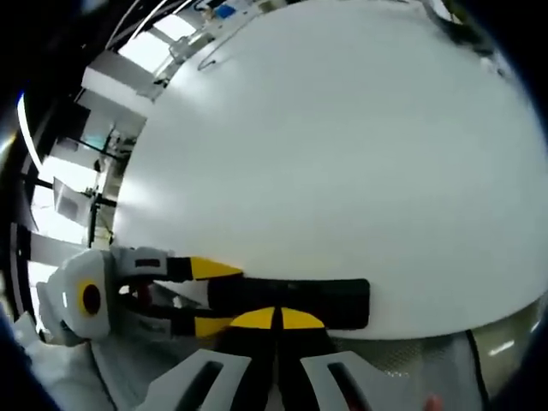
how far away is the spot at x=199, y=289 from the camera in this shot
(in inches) 7.3 in
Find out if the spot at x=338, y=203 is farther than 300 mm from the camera no
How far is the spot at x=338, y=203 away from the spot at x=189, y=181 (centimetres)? 21.1 cm
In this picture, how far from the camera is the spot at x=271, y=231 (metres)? 0.163 m
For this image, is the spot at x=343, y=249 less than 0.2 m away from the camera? yes
